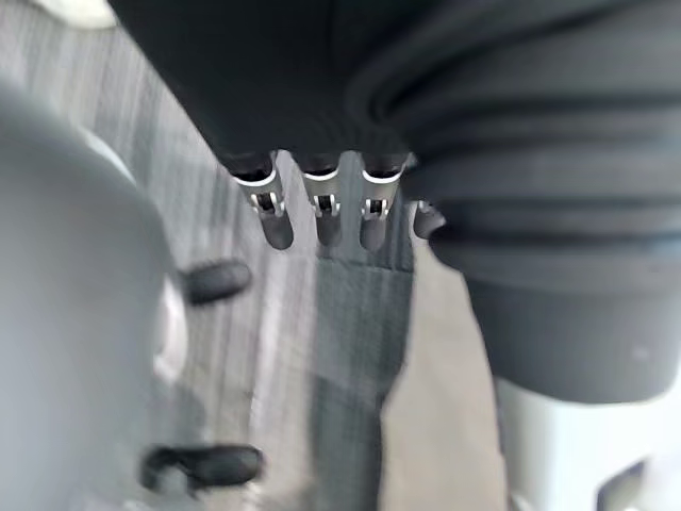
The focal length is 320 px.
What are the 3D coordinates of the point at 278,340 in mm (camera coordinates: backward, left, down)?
(-562, 125, 130)

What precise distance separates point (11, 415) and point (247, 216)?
455mm

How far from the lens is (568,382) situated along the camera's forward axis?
0.062m

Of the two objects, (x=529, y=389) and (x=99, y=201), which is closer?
(x=529, y=389)

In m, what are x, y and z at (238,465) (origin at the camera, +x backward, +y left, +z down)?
(-0.514, 0.176, 0.318)

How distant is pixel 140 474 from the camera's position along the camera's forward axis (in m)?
0.504

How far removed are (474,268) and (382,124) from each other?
3.8 cm

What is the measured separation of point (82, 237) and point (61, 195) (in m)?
0.021

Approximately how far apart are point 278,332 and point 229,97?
522mm

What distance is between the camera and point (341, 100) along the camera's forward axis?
7.0 centimetres

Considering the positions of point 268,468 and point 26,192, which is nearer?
point 26,192

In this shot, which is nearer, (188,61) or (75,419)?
(188,61)

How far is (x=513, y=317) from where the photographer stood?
64 mm

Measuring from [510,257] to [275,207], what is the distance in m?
0.118

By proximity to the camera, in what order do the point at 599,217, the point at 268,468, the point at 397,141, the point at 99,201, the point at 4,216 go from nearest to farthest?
1. the point at 599,217
2. the point at 397,141
3. the point at 4,216
4. the point at 99,201
5. the point at 268,468

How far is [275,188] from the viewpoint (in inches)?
5.61

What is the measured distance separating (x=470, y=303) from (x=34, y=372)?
0.565 ft

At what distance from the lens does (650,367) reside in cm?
5.6

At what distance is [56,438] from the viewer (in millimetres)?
144

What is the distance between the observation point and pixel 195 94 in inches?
2.87

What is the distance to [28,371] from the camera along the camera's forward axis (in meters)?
0.130

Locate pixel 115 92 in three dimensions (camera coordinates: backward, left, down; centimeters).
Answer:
(-51.8, 37.7, -27.9)

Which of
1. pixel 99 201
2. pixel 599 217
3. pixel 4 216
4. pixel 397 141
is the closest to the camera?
pixel 599 217
